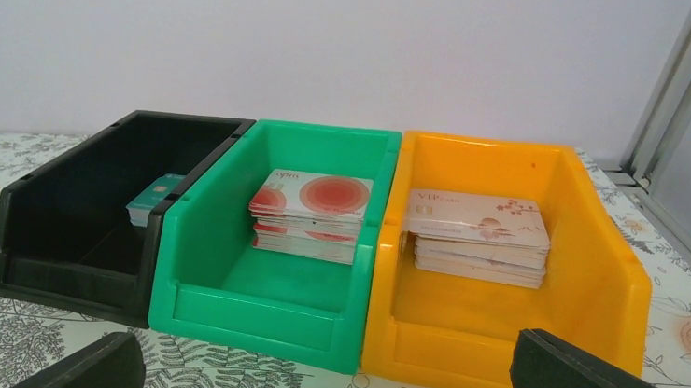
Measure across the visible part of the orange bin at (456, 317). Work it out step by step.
Real size ≈ 12.0 cm
Opposite edges: (377, 255), (650, 289)
Apparent size = √((650 − 377)² + (289 − 255)²) = 275 px
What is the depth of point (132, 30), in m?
0.44
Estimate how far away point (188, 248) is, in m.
0.23
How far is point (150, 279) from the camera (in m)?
0.23
